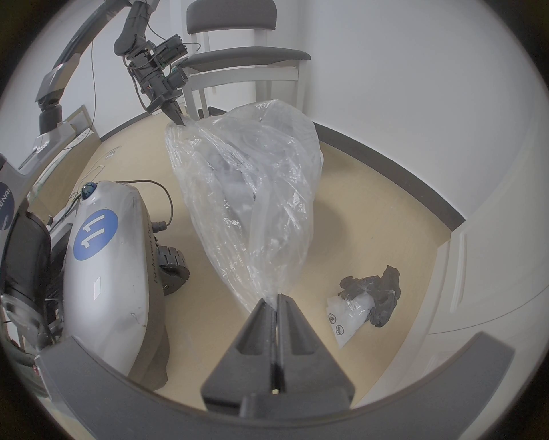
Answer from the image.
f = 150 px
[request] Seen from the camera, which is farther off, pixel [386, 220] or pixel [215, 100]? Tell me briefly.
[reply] Of pixel [386, 220] and pixel [215, 100], the one sitting further away is pixel [215, 100].
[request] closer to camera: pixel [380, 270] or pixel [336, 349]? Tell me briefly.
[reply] Pixel [380, 270] and pixel [336, 349] differ in depth, and the closer of them is pixel [336, 349].
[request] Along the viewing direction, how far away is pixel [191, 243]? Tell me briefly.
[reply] In camera coordinates, pixel [191, 243] has a depth of 16.0 in.
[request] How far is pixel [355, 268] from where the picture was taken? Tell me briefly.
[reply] From the viewpoint of this photo, pixel [355, 268] is 14.5 in away.
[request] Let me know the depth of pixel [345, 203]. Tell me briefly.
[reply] From the lens, pixel [345, 203] is about 20.2 in away.
